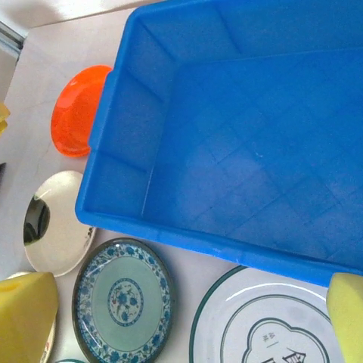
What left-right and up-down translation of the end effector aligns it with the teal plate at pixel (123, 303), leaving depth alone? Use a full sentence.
To center the teal plate at pixel (123, 303) on the tool axis, the gripper moves 8 centimetres to the left and 22 centimetres down.
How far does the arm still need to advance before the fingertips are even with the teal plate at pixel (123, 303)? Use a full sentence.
The remaining forward travel before the fingers are even with the teal plate at pixel (123, 303) is 18 centimetres.
